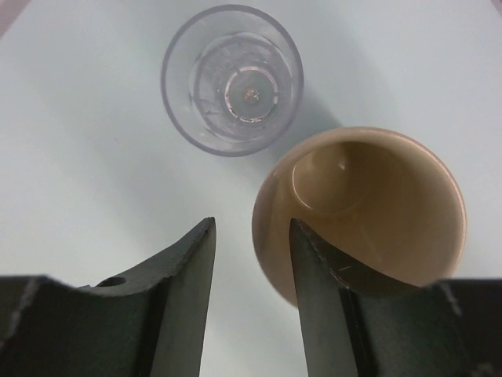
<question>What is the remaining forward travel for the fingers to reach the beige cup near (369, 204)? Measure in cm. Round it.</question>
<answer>About 5 centimeters, forward only.</answer>
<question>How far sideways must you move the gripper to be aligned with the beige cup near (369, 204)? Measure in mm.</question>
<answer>Approximately 85 millimeters to the right.</answer>
